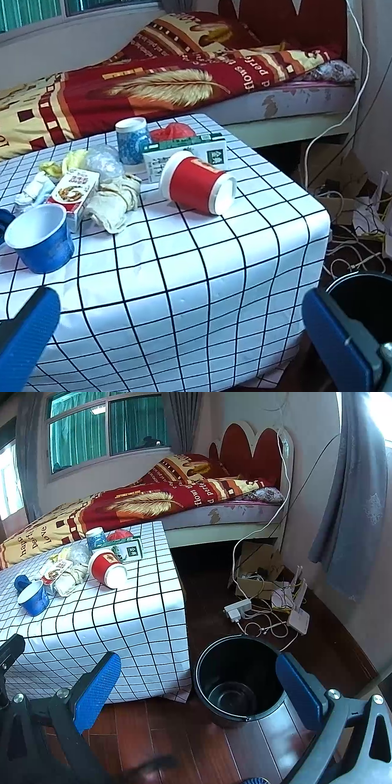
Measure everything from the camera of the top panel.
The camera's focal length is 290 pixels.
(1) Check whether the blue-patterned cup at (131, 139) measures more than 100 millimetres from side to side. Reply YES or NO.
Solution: NO
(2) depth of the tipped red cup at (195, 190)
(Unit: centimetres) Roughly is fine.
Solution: about 35 centimetres
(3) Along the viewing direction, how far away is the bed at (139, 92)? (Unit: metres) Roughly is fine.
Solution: about 0.75 metres
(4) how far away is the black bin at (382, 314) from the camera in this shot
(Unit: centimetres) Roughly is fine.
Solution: about 48 centimetres
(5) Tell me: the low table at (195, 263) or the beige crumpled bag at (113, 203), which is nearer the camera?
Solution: the low table
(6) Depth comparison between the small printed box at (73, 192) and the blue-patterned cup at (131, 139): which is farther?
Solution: the blue-patterned cup
